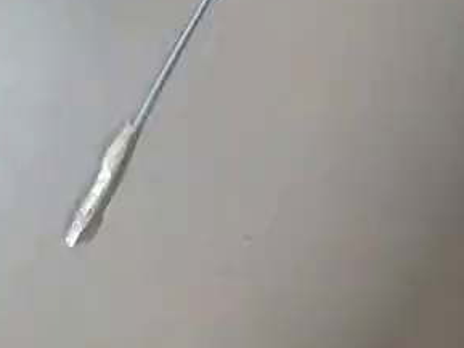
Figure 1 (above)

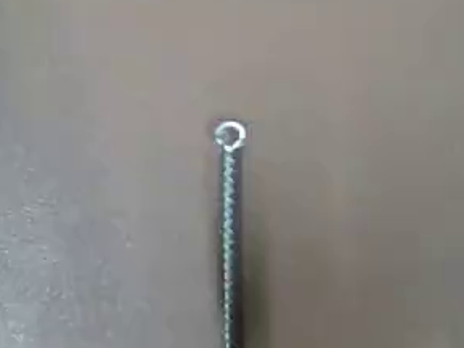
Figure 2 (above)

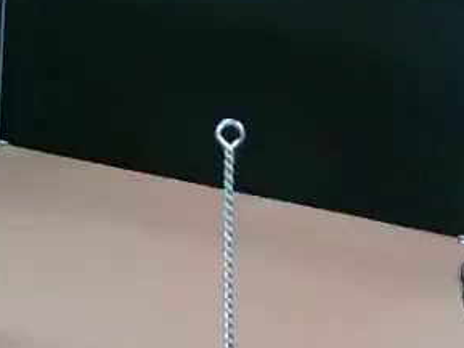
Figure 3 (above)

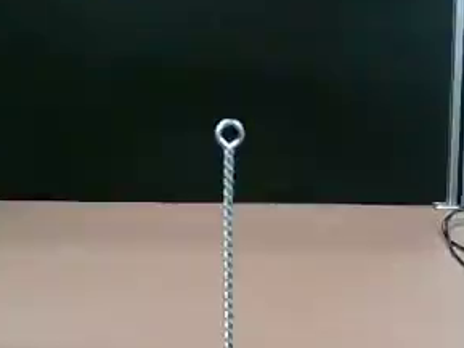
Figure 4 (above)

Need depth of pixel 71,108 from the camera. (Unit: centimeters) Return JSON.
{"value_cm": 137.1}
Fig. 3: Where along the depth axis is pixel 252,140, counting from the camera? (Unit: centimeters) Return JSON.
{"value_cm": 134.8}
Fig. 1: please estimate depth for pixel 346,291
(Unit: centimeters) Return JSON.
{"value_cm": 40.5}
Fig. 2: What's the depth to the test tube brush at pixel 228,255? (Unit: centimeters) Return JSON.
{"value_cm": 14.9}
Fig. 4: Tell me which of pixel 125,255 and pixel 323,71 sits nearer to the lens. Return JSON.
{"value": "pixel 125,255"}
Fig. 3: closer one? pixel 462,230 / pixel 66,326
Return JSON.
{"value": "pixel 66,326"}
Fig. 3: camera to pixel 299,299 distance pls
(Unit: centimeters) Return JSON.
{"value_cm": 90.9}
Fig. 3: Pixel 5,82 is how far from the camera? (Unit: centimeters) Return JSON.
{"value_cm": 144.3}
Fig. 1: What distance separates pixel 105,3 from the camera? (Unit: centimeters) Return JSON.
{"value_cm": 41.0}
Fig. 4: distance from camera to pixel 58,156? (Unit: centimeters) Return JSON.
{"value_cm": 139.3}
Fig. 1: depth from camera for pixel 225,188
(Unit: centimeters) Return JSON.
{"value_cm": 41.0}
